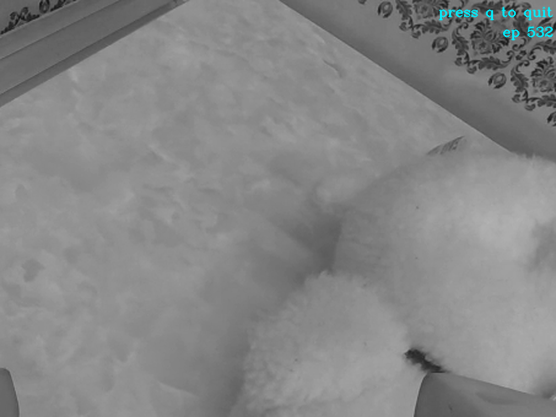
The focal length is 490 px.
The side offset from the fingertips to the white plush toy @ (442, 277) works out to 0.10 m right.
